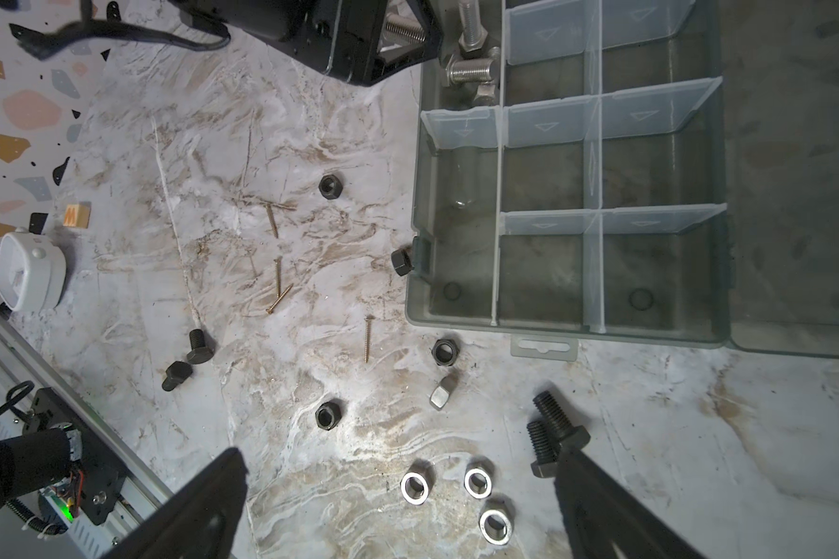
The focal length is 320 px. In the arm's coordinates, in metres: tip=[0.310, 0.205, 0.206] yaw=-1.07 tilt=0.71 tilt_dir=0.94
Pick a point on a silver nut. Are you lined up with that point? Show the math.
Silver nut: pixel (444, 389)
Where the gripper would land, going straight down: (474, 383)
Gap right in the picture ≈ -0.021 m
Gap up in the picture ≈ -0.002 m
Picture right, in the arm's axes = (cos(yaw), sin(yaw)) = (cos(-1.07), sin(-1.07)) = (0.480, -0.877)
Picture up, in the arm's axes = (-sin(yaw), cos(yaw)) = (0.877, 0.480)
Move = gap right × picture right + gap up × picture up = -0.021 × (0.480, -0.877) + (-0.002) × (0.877, 0.480) = (-0.012, 0.017) m
Target = tip + move = (0.310, 0.205) + (-0.012, 0.017) = (0.298, 0.222) m
Length of the move = √((-0.012)² + 0.017²) = 0.021 m
Lined up (within 0.02 m)? 0.021 ≥ 0.02, so no
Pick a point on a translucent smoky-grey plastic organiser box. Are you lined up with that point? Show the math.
Translucent smoky-grey plastic organiser box: pixel (558, 271)
Where the gripper would land, going straight down: (474, 383)
Gap right in the picture ≈ 0.069 m
Gap up in the picture ≈ 0.085 m
Picture right, in the arm's axes = (cos(yaw), sin(yaw)) = (cos(-1.07), sin(-1.07)) = (0.480, -0.877)
Picture up, in the arm's axes = (-sin(yaw), cos(yaw)) = (0.877, 0.480)
Move = gap right × picture right + gap up × picture up = 0.069 × (0.480, -0.877) + 0.085 × (0.877, 0.480) = (0.108, -0.020) m
Target = tip + move = (0.310, 0.205) + (0.108, -0.020) = (0.418, 0.185) m
Length of the move = √(0.108² + (-0.020)²) = 0.110 m
Lined up (within 0.02 m)? 0.110 ≥ 0.02, so no
